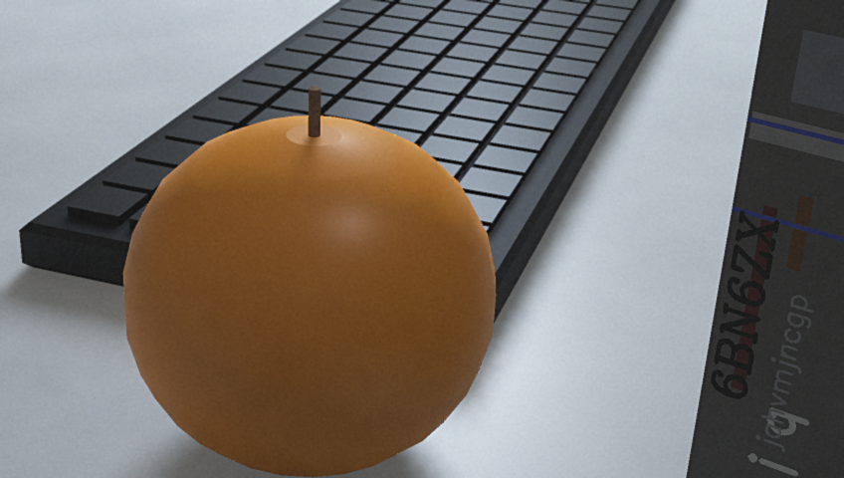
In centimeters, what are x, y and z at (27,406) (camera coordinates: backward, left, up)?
(-31.0, 9.2, -3.9)

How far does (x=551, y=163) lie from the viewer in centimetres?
41.9

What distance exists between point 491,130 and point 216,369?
201 millimetres

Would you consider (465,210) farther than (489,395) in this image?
No

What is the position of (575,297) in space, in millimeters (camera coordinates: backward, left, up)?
(-371, -43, -16)

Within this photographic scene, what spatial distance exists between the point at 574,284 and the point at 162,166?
0.413 ft

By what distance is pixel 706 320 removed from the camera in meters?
0.36

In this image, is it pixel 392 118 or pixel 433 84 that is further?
pixel 433 84

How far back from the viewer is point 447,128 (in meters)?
0.43

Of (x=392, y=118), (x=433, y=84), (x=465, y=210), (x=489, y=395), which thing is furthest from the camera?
(x=433, y=84)

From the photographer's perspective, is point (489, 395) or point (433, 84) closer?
point (489, 395)

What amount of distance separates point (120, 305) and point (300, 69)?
0.496 feet

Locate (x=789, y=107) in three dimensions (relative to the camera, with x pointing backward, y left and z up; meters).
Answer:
(-0.226, -0.062, 0.022)

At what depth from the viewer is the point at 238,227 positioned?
10.01 inches

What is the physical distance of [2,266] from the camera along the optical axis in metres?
0.37

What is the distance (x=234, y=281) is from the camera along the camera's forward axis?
0.25m

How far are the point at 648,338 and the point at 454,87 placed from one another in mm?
149

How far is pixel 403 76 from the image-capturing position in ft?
1.56

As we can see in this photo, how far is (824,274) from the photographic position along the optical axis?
234 mm

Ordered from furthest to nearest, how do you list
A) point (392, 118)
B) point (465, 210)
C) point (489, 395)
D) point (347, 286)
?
point (392, 118), point (489, 395), point (465, 210), point (347, 286)

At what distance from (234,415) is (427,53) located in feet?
0.88

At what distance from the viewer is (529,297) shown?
36.9 cm

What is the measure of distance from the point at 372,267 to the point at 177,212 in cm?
4.2
